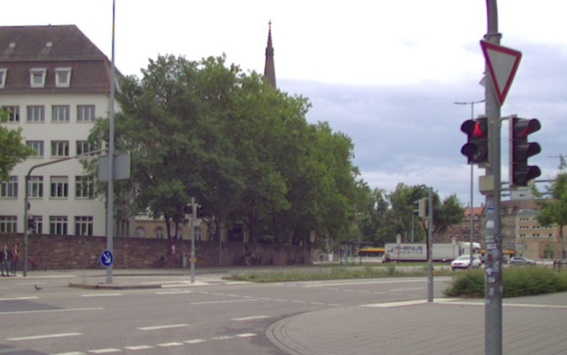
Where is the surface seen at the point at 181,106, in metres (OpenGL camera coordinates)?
(-8.87, 5.94, -57.85)

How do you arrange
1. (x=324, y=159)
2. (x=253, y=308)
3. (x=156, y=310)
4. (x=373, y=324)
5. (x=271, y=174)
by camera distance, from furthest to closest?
(x=324, y=159) > (x=271, y=174) > (x=253, y=308) > (x=156, y=310) > (x=373, y=324)

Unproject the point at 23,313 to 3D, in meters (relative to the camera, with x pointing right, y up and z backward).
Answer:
(-5.32, -2.70, -13.17)

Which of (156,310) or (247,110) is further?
(247,110)

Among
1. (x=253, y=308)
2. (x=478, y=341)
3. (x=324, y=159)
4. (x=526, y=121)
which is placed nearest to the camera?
(x=526, y=121)

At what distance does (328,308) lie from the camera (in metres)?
16.3

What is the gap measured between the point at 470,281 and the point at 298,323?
12.5 meters

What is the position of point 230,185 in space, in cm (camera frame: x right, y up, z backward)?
(-420, -57, -5181)

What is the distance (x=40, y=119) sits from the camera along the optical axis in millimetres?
58770

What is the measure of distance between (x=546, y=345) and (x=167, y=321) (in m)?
6.68

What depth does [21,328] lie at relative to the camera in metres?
10.8

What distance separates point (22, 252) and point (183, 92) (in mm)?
20582

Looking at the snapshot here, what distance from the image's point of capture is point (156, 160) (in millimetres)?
48948

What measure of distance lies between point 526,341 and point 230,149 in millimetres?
44403

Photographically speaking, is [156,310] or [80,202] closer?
[156,310]

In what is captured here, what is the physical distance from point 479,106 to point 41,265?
3664 cm

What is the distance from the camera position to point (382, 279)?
102ft

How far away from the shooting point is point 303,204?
6844 cm

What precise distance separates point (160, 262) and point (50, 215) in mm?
13182

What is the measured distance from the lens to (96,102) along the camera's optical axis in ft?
193

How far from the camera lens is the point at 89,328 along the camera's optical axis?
36.2 feet

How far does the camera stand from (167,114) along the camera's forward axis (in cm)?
5146

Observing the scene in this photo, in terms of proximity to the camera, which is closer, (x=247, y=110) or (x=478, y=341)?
(x=478, y=341)
